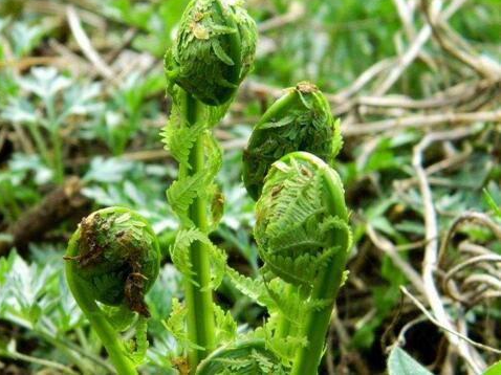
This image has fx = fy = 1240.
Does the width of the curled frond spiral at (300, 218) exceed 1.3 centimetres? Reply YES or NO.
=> YES
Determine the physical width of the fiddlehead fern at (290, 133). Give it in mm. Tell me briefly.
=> Side to side, the width of the fiddlehead fern at (290, 133) is about 24 millimetres.
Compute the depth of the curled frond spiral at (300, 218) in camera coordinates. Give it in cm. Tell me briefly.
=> From the lens, the curled frond spiral at (300, 218) is about 34.0 centimetres away.
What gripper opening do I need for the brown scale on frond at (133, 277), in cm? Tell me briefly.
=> To fit around the brown scale on frond at (133, 277), the fingers should spread 0.6 centimetres.
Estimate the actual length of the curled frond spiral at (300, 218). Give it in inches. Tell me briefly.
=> A ruler laid along the curled frond spiral at (300, 218) would read about 1.4 inches.
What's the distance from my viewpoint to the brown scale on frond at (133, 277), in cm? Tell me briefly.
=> The depth of the brown scale on frond at (133, 277) is 36.7 centimetres.
